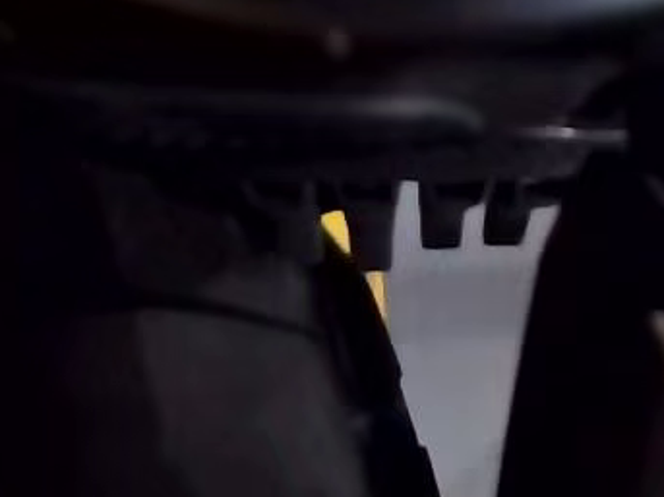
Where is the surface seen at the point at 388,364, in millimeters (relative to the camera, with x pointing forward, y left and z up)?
(154, -15, -32)

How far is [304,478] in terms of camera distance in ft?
0.346

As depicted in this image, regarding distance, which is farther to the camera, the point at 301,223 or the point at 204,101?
the point at 301,223

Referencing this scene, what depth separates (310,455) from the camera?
108 mm

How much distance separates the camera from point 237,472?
98 millimetres

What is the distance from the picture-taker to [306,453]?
10.7 cm

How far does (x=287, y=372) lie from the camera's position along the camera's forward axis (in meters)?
0.110

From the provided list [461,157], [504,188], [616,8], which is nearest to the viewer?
[616,8]

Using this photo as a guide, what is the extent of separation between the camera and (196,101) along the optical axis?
6.5 cm

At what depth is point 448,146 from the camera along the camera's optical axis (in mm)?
73

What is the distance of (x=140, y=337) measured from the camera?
3.66 inches

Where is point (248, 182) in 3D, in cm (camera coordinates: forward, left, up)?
(9.5, 1.3, 1.0)

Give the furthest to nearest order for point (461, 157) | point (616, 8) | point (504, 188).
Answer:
point (504, 188) → point (461, 157) → point (616, 8)

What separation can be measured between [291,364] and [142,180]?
42 millimetres

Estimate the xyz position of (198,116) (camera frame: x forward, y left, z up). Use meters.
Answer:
(0.068, 0.014, 0.014)

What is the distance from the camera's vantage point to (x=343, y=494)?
0.110 meters

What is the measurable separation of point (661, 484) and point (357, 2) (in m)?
0.051

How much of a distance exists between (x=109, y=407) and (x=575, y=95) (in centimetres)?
7.4

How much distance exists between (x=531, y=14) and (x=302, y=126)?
2.9cm

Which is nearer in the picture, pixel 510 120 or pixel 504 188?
pixel 510 120

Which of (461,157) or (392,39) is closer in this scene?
(392,39)
